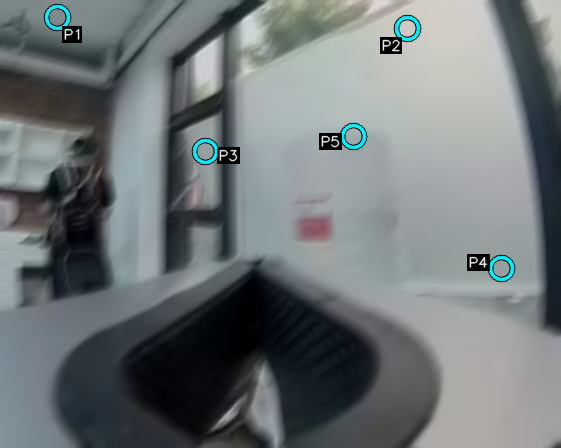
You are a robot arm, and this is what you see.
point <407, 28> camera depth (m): 1.09
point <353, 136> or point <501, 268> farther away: point <501, 268>
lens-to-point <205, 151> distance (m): 2.41
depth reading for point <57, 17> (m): 2.07
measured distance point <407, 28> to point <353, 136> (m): 0.81
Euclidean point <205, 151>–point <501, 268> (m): 2.08
